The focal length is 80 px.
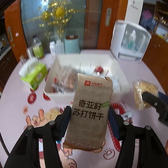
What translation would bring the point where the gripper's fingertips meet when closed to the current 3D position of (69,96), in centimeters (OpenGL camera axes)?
(-5.5, -0.1, -13.2)

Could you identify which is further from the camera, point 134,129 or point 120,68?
point 120,68

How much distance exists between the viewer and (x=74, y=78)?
1.029 feet

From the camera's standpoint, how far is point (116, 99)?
11.92 inches

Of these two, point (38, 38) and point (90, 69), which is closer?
point (90, 69)

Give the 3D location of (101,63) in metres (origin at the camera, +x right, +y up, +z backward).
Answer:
(0.101, 0.119, -0.447)

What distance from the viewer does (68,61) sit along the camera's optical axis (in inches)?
16.74

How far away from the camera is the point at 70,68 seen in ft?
1.063

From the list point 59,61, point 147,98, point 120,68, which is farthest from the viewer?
point 59,61

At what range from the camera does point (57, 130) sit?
0.223ft

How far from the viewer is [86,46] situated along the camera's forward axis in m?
0.642

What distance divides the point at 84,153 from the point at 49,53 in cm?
69.8

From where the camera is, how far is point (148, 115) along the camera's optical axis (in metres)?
0.276

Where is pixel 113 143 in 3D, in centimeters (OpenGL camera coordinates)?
(10.5, -21.6, -21.5)

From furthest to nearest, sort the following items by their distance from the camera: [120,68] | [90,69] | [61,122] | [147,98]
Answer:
[90,69] > [120,68] > [147,98] > [61,122]

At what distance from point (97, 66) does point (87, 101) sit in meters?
0.376

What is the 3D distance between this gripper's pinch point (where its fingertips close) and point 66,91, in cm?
19.4

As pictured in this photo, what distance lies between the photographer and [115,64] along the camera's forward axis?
1.272 feet

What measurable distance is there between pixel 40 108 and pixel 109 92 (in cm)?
30.3

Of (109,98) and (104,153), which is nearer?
(109,98)

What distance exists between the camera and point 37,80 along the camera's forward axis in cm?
36.0

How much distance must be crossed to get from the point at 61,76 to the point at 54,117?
0.516 ft

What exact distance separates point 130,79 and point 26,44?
82.4 centimetres

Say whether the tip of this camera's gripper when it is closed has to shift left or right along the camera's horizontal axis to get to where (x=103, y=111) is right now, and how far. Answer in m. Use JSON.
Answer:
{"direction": "right", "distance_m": 0.022}

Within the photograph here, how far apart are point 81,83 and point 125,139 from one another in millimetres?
99

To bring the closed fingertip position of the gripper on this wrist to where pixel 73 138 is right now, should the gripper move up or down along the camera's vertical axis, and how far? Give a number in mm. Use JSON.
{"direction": "down", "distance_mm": 40}

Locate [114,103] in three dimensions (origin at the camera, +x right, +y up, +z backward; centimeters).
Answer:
(13.5, -8.4, -32.3)
